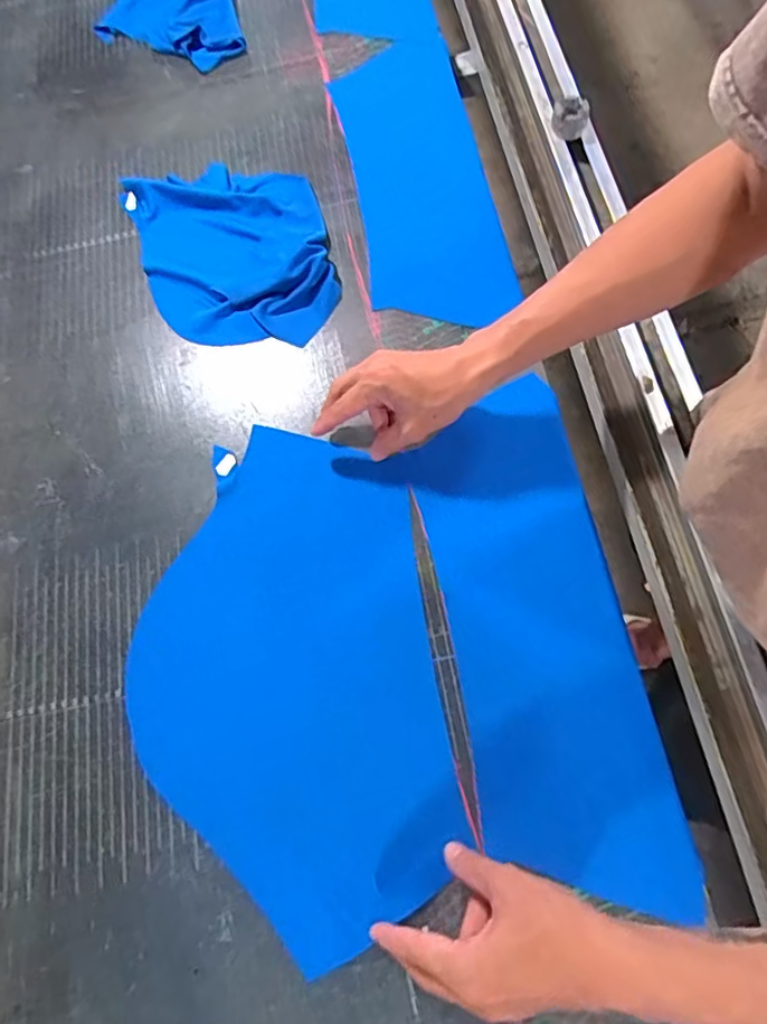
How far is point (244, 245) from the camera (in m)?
0.714
